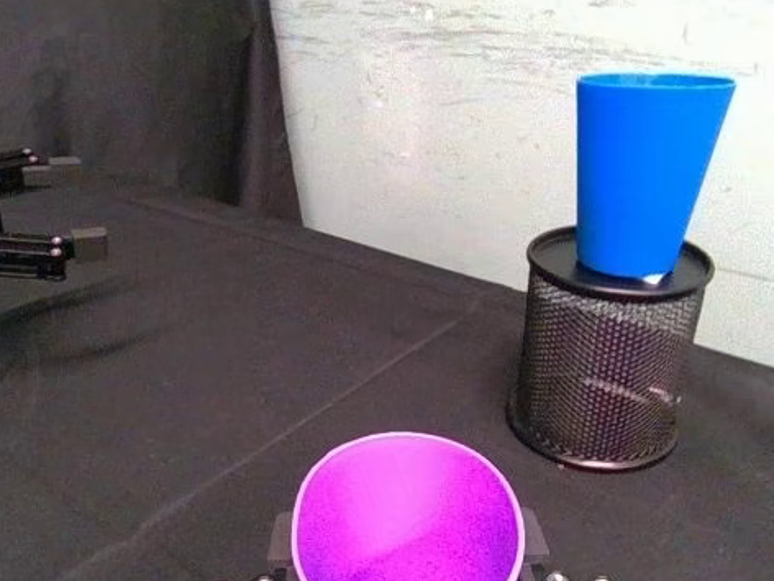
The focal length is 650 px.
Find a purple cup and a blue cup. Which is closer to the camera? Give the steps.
Purple cup: at (409, 521), depth ≈ 17.2 cm
Blue cup: at (648, 127), depth ≈ 25.4 cm
Comparison: 17.2 < 25.4
Closer: purple cup
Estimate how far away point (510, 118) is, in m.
0.757
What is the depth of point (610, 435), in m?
0.310
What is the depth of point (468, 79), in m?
0.777
